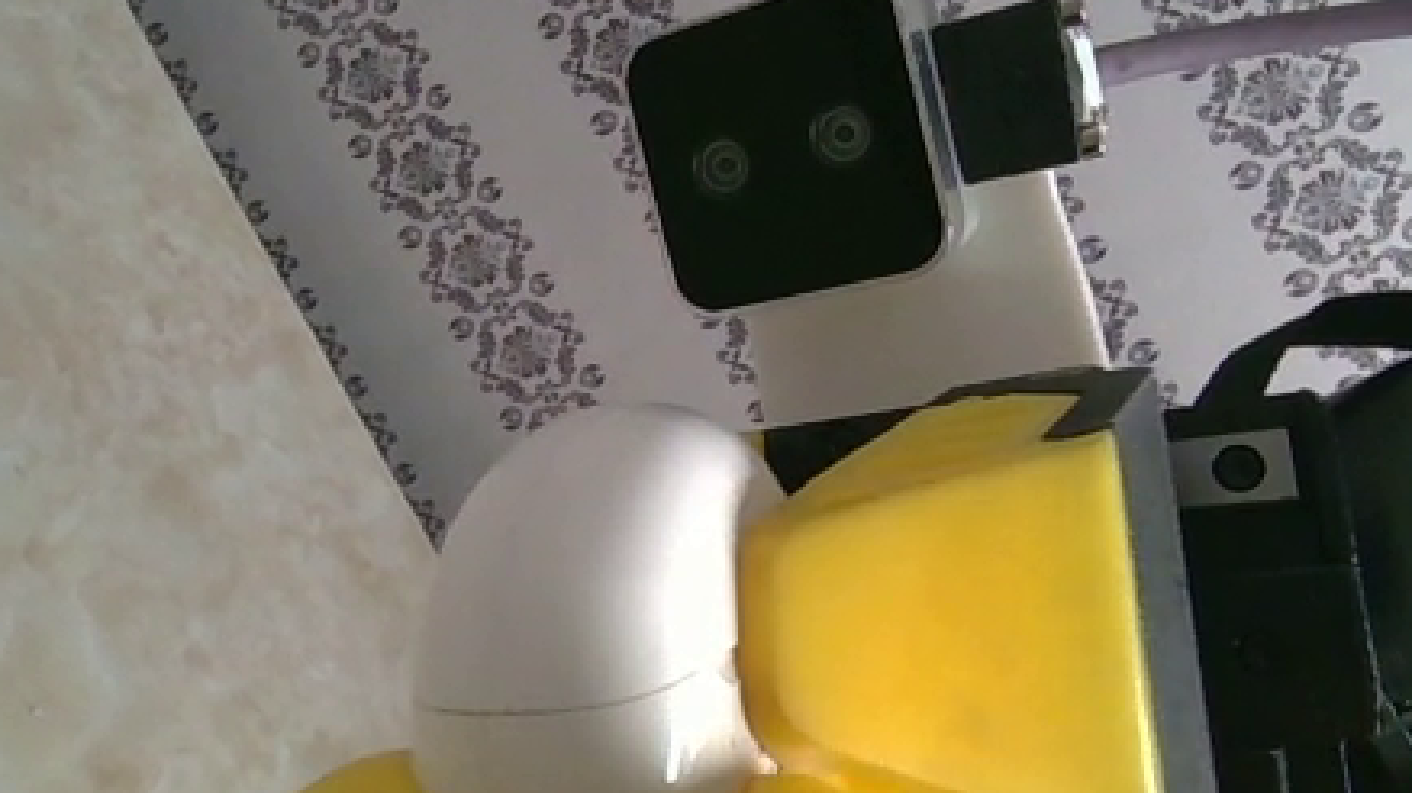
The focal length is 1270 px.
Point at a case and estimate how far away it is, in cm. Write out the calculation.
Location: (578, 726)
Endpoints: (415, 724), (753, 740)
Apparent span = sqrt((753 - 415)^2 + (740 - 724)^2) = 338 px
Real span: about 2.4 cm
Depth = focal length * real span / apparent span = 1270 * 2.4 / 338 = 9.0 cm
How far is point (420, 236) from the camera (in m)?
0.732
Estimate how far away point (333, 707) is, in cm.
55.2
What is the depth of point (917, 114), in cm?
16.9
